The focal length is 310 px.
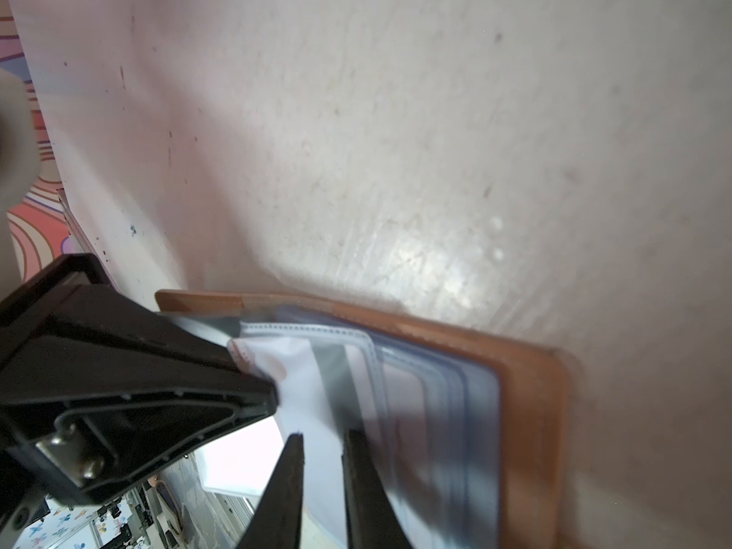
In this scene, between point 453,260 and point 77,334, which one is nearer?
point 453,260

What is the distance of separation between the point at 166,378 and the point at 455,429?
0.092m

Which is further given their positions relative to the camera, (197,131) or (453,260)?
(197,131)

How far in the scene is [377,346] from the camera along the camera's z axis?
86 mm

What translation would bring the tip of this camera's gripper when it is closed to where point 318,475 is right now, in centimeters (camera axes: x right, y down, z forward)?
(-0.9, 2.9, 3.4)

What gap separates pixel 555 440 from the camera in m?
0.068

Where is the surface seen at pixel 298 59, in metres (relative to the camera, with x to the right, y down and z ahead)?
(-0.017, -0.050, 0.075)

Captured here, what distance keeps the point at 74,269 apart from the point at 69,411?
5.6cm

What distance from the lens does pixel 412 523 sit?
9.7cm

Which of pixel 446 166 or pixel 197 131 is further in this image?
pixel 197 131

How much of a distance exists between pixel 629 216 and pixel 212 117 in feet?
0.384

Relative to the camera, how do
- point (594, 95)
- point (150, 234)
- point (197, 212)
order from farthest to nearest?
point (150, 234)
point (197, 212)
point (594, 95)

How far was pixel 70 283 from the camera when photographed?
108 mm

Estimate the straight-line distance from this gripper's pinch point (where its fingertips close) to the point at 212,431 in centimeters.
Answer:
5.9

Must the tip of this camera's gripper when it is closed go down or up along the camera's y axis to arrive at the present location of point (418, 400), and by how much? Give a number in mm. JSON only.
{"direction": "up", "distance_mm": 19}

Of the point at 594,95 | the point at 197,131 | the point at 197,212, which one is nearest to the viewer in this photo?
the point at 594,95

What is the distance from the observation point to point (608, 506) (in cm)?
6.9

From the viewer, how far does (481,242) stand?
64 mm

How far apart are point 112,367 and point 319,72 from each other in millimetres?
105

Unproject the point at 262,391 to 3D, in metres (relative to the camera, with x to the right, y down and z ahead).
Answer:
(-0.041, 0.043, 0.116)

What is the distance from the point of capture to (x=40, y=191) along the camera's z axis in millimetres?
417

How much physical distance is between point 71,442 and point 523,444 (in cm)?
14.5

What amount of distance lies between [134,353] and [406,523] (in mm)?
103

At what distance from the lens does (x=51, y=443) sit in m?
0.093

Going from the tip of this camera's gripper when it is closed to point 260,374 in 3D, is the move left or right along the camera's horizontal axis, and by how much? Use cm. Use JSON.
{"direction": "left", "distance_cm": 3.1}

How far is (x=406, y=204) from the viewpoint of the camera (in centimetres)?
7.0

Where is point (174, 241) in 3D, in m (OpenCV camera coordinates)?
(-0.111, -0.018, 0.165)
